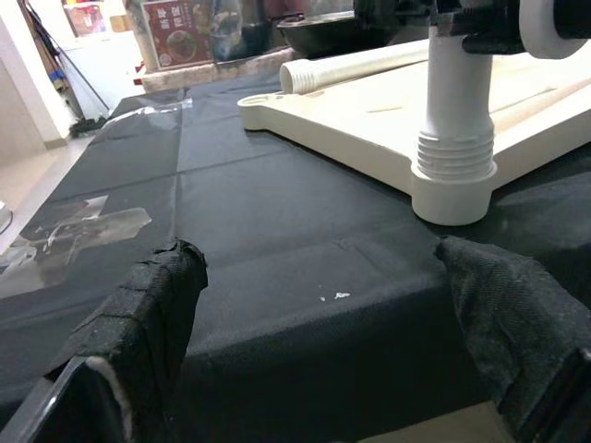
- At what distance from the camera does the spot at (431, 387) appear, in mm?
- Approximately 200 millimetres.
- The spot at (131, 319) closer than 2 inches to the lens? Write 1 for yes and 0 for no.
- 0
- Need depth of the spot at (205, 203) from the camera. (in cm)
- Approximately 33.2 centimetres.
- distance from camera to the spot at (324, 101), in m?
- Approximately 0.471 metres.
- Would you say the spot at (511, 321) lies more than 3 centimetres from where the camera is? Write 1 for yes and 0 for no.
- 1
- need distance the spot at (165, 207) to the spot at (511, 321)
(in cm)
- Approximately 30.9 centimetres.
